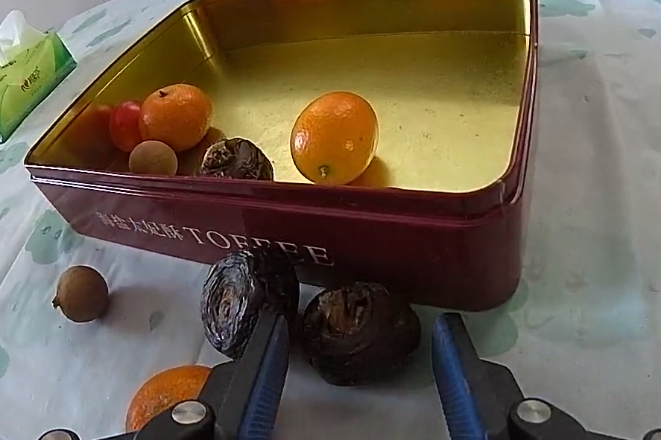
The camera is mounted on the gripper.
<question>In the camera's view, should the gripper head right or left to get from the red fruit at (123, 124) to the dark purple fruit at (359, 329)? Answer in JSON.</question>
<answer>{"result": "right"}</answer>
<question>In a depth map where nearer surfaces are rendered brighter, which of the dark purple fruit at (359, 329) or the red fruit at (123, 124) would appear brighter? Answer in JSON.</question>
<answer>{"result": "the dark purple fruit"}</answer>
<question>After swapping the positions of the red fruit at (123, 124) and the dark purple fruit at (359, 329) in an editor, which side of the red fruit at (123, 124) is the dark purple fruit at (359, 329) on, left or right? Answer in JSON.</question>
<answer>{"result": "left"}</answer>
